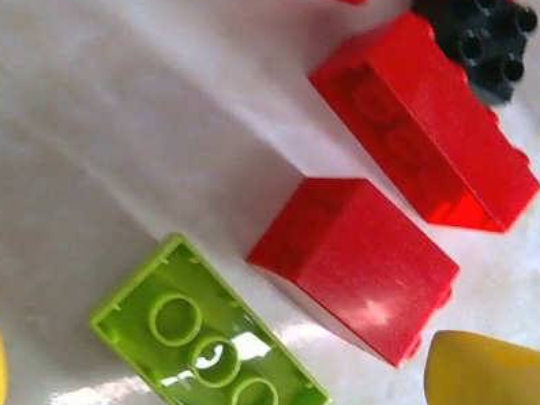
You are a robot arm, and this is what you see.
Input: From this camera angle, which side of the red brick at [352, 267] should you search to find the upside-down lime brick at [207, 356]: left or right?
Output: left
Input: If a caption for this image read 'the red brick at [352, 267] is on the right, the upside-down lime brick at [207, 356] is on the left', would the caption contain an error?
Output: no
Input: If a waterline drawn on the image rose steadily from its bottom edge, which of the upside-down lime brick at [207, 356] or the red brick at [352, 267] would it reach last?
Output: the red brick
